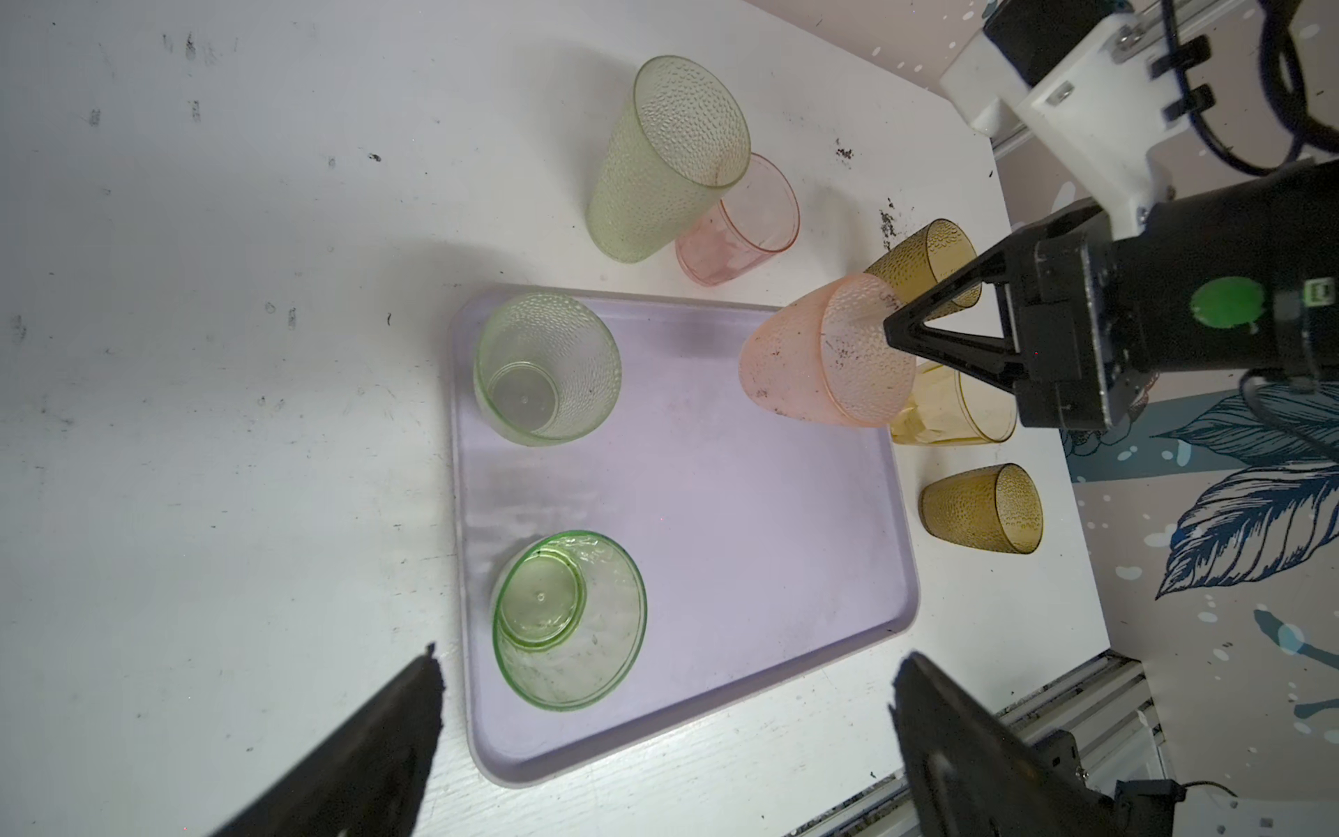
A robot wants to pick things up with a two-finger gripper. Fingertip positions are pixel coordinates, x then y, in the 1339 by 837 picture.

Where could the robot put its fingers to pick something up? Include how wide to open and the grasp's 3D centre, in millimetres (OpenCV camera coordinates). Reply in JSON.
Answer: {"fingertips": [[466, 350], [578, 447]], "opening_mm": 90, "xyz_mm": [-92, -4, 303]}

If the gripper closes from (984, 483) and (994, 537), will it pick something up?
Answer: No

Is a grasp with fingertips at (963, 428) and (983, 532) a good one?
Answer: No

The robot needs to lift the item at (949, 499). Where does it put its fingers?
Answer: [[974, 458], [992, 564]]

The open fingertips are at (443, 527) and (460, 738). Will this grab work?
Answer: No

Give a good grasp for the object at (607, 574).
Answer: [[497, 678], [575, 525]]

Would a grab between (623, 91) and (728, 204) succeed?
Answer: Yes

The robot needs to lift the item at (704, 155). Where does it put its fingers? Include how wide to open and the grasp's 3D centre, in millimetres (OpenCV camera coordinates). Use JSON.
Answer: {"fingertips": [[614, 99], [725, 207]], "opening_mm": 90, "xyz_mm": [3, -148, 296]}

